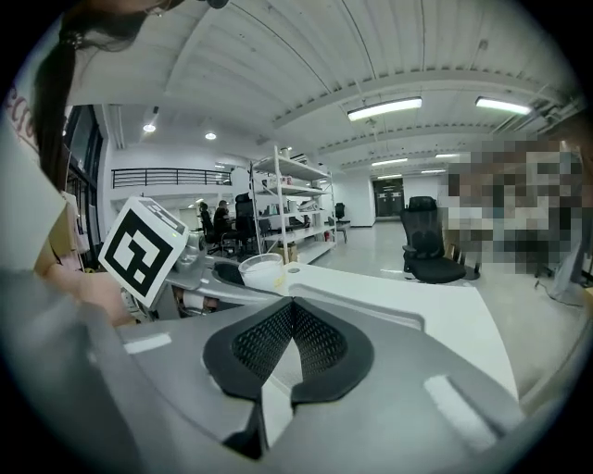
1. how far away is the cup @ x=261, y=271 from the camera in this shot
16.4 cm
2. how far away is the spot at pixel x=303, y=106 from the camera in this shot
178.8 cm
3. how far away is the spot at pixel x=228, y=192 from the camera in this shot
731.7 cm
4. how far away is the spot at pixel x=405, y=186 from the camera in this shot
478.6 cm
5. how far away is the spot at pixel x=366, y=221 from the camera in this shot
552.3 cm
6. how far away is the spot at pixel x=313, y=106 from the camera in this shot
169.9 cm
